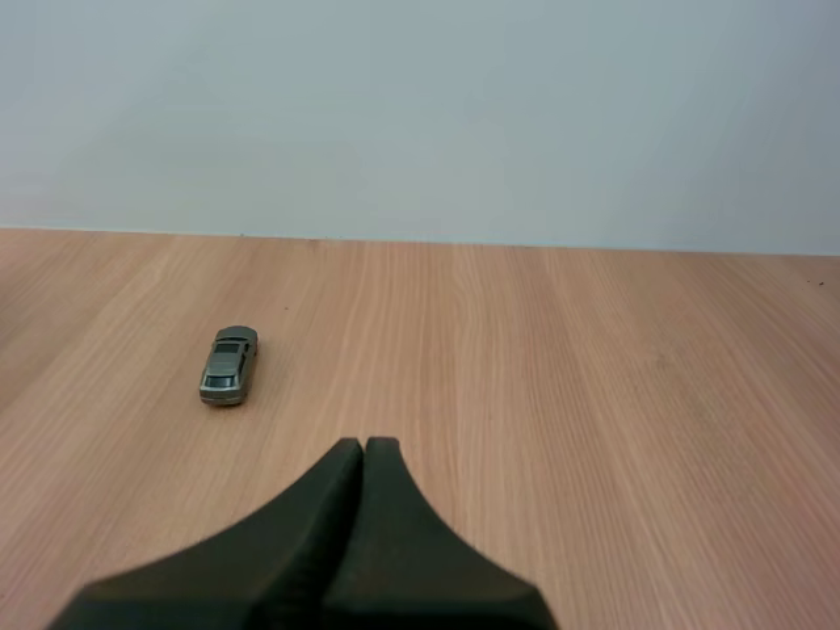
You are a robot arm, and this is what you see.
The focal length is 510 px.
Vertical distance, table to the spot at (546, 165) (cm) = 8
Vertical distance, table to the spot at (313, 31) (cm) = 17
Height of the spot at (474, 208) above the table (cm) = 3
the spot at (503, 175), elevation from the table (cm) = 7
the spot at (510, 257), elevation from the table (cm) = 0
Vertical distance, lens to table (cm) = 22
